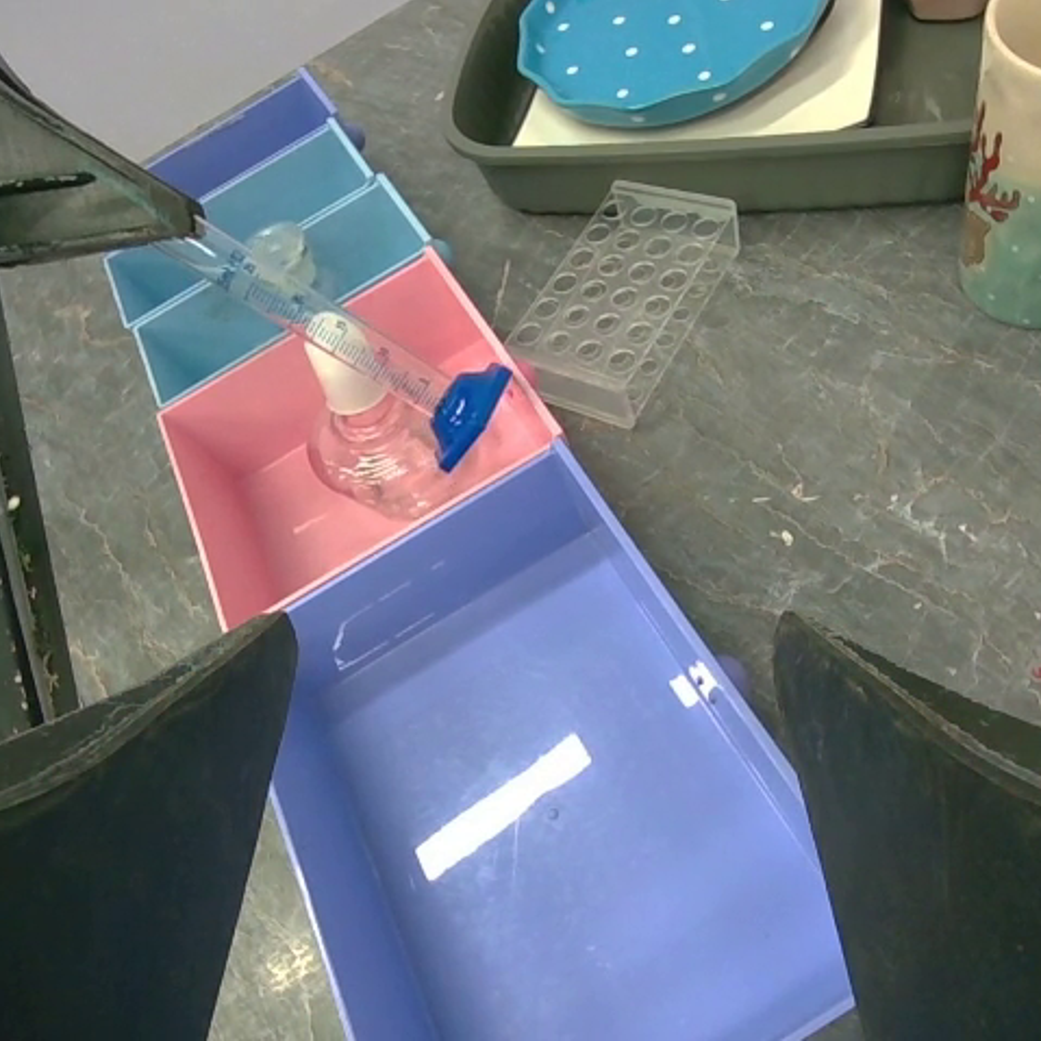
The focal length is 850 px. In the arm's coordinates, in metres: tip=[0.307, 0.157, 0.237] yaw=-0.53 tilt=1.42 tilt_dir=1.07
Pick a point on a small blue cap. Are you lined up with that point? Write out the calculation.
Small blue cap: pixel (468, 405)
Spot straight below the gripper: (673, 861)
Gap right in the image ≈ -0.057 m
Gap up in the image ≈ 0.163 m
Image right, in the arm's axes = (cos(yaw), sin(yaw)) = (cos(-0.53), sin(-0.53)) = (0.863, -0.506)
Image up, in the arm's axes = (-sin(yaw), cos(yaw)) = (0.506, 0.863)
Move = gap right * image right + gap up * image up = -0.057 * (0.863, -0.506) + 0.163 * (0.506, 0.863) = (0.033, 0.170) m
Target = tip + move = (0.307, 0.157) + (0.033, 0.170) = (0.340, 0.327) m
Distance to move = sqrt(0.033^2 + 0.170^2) = 0.173 m
Lined up (within 0.02 m)? 0.173 >= 0.02, so no
